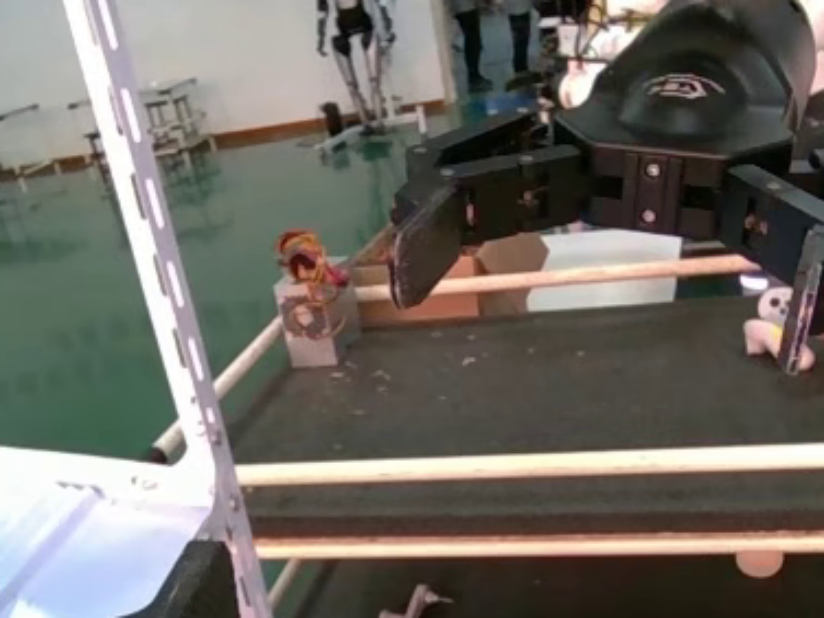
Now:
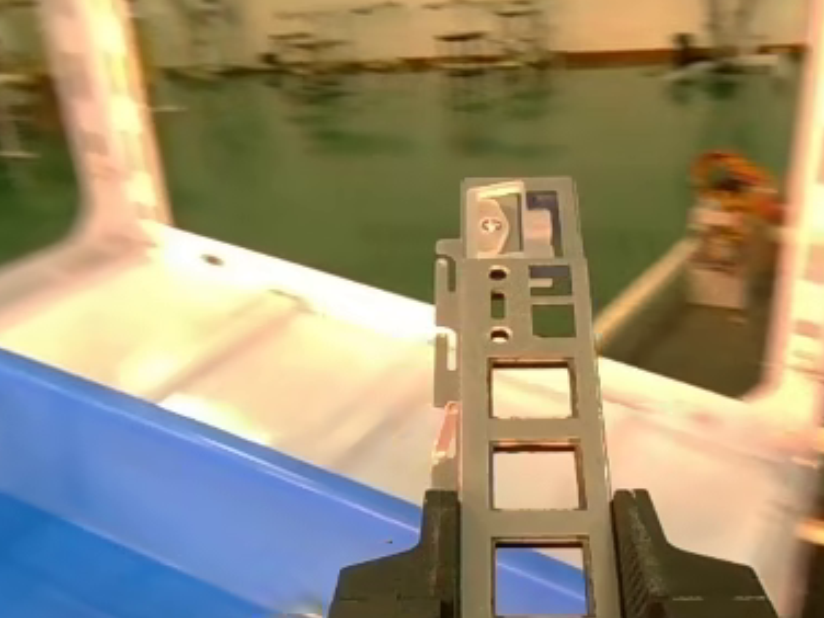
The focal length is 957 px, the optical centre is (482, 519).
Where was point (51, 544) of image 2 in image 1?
out of view
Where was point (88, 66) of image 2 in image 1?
out of view
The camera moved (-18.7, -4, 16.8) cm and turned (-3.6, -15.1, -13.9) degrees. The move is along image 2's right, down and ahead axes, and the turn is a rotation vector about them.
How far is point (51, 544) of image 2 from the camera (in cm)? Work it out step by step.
In image 1: out of view, so can't triangulate
Depth ≈ 43.9 cm
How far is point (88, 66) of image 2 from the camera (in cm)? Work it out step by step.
In image 1: out of view, so can't triangulate
Depth ≈ 78.6 cm
